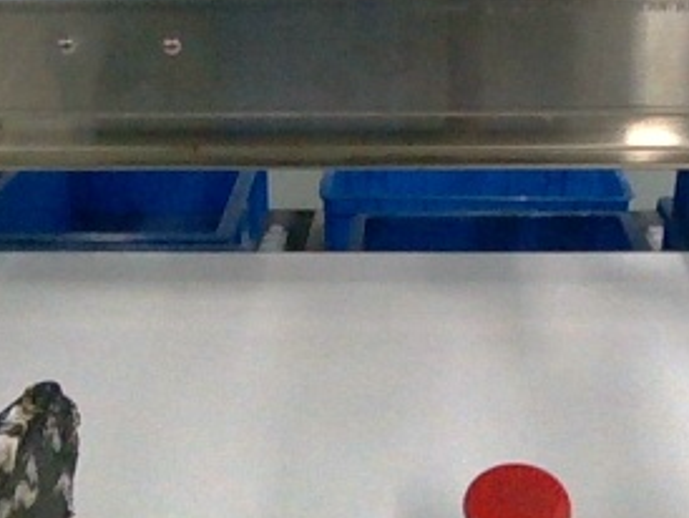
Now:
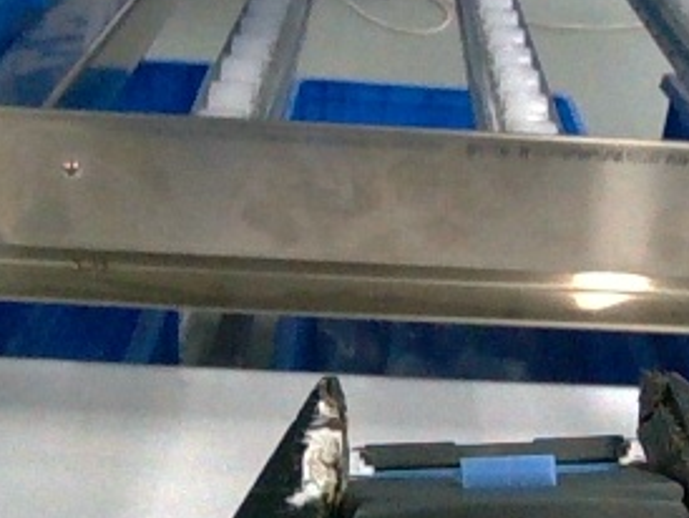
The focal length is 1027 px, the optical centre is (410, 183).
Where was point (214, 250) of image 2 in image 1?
[287, 111]
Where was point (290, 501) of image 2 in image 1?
on the gripper
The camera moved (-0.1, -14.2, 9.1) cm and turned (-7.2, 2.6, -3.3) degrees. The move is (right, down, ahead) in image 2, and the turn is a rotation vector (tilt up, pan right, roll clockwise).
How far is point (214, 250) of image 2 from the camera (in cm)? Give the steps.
Same point in image 1: (287, 111)
Lens distortion: small
Corrected for the turn = (287, 111) rotated by (7.2, -2.6, 3.3) degrees = (245, -30)
Shift in y = -30 - 250 = -280 px
Pixels from centre = -30 - 183 = -213 px
Depth = (focal length * move down - pixels from centre * move ahead) / shift = (1027 * (-14.2) - (-213) * 9.1) / (-280) = (-14583.4 - (-1938.3)) / (-280) = -12645.1 / (-280) = 45.2 cm
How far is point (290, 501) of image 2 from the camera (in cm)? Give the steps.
Same point in image 1: it moves with the camera, so can't triangulate
Depth ≈ 7.9 cm
